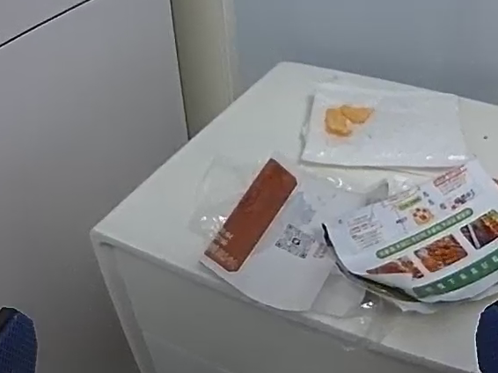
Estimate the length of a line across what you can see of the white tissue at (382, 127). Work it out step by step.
Real span ≈ 14.6 cm
Edge pixels: (303, 122), (463, 134)
Span in pixels = √((463 - 303)² + (134 - 122)²) = 160 px
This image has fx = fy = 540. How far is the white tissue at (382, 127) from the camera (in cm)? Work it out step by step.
Distance = focal length × real span / span in pixels = 540 × 14.6 / 160 = 49.3 cm
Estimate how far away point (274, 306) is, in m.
0.344
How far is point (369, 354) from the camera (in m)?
0.330
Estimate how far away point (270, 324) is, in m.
0.361
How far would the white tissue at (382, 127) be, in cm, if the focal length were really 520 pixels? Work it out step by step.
Distance = focal length × real span / span in pixels = 520 × 14.6 / 160 = 47.5 cm
